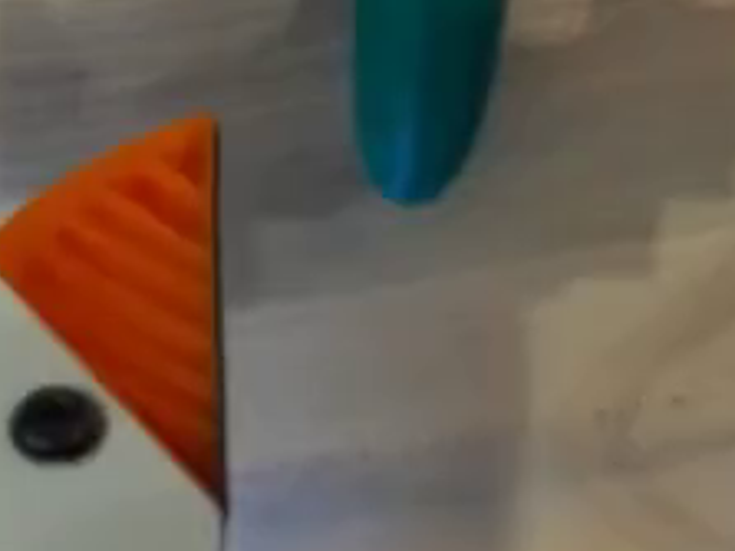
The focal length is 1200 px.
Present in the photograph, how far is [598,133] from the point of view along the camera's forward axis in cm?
29.9

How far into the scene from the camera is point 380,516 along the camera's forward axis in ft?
1.051

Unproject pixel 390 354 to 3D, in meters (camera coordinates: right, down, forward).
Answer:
(0.005, 0.019, 0.306)

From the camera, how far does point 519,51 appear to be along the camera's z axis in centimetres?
28.9

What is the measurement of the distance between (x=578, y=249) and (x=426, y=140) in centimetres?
6.5

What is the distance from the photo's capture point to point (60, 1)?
0.269m

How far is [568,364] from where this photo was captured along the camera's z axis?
317 mm

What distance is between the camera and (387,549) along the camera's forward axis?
1.063ft

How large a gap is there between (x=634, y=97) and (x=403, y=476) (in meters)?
0.111

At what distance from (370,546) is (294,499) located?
2.5 cm

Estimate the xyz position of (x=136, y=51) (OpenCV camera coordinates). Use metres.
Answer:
(-0.054, -0.052, 0.273)

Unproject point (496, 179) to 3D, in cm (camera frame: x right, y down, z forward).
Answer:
(3.1, -2.4, 29.8)

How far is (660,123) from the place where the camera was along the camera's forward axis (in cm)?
30.2

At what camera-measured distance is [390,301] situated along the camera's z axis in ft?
0.991

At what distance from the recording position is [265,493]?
311 mm

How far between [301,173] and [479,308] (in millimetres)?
57
